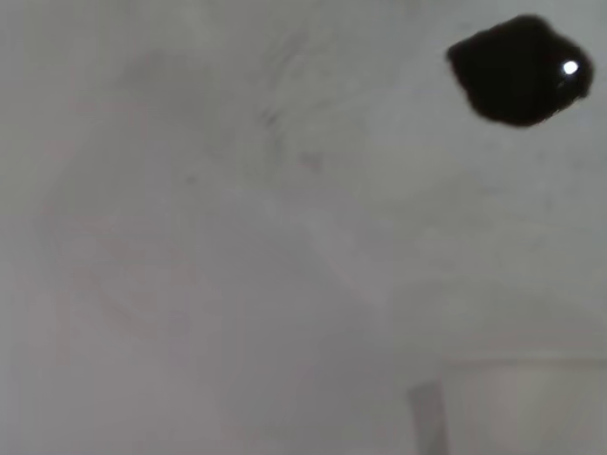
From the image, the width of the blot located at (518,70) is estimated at 5.5 cm.
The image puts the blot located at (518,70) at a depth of 32.5 cm.
